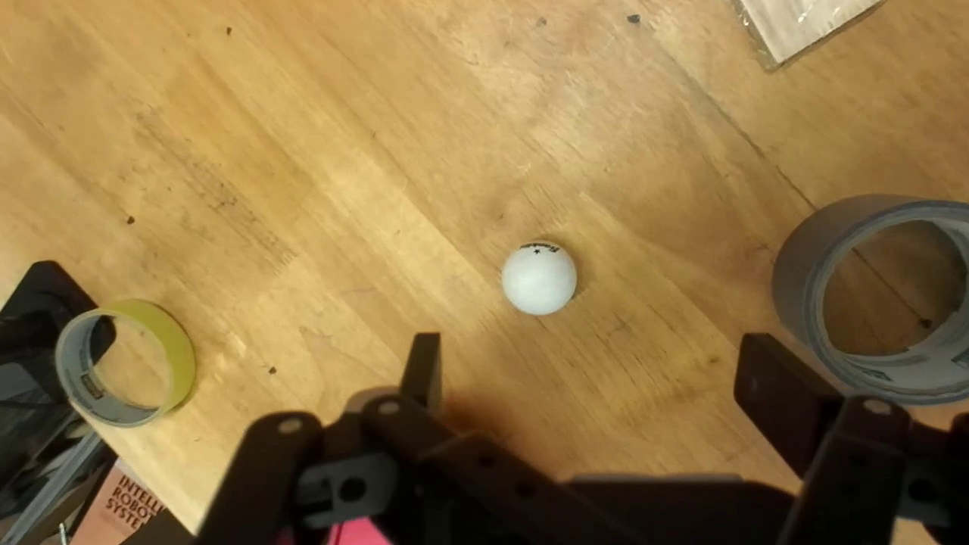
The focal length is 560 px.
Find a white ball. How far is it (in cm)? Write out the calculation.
Pixel: (540, 267)
Edge pixels: (513, 304), (565, 252)
Span in pixels = √((565 − 513)² + (304 − 252)²) = 74 px
Real span ≈ 3.8 cm
Depth = focal length × real span / span in pixels = 560 × 3.8 / 74 = 28.8 cm
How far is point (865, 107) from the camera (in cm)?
26.7
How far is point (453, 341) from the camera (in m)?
0.34
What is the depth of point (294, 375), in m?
0.36
